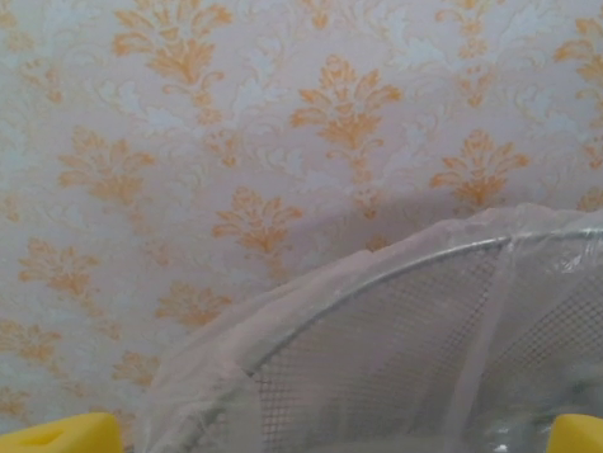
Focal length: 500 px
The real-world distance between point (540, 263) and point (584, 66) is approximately 145 millimeters.
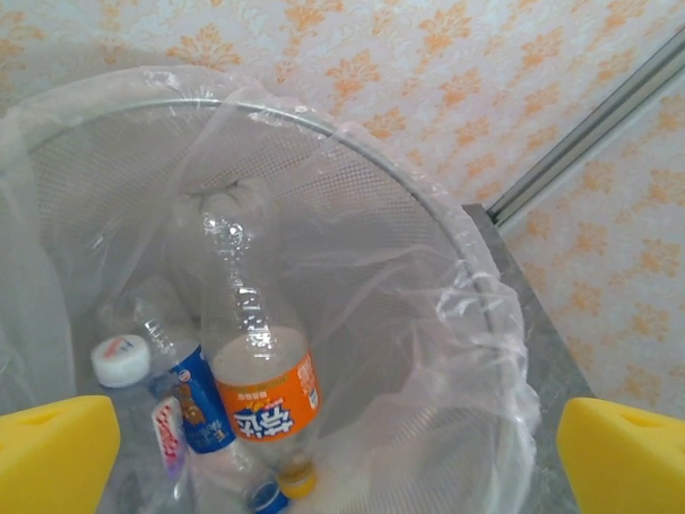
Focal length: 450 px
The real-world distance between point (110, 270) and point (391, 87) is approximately 329 millimeters.
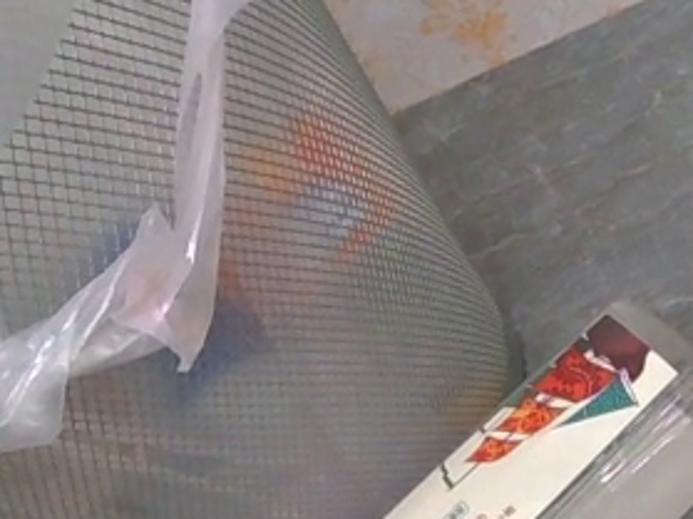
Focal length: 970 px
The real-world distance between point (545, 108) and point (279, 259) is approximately 277 millimeters.
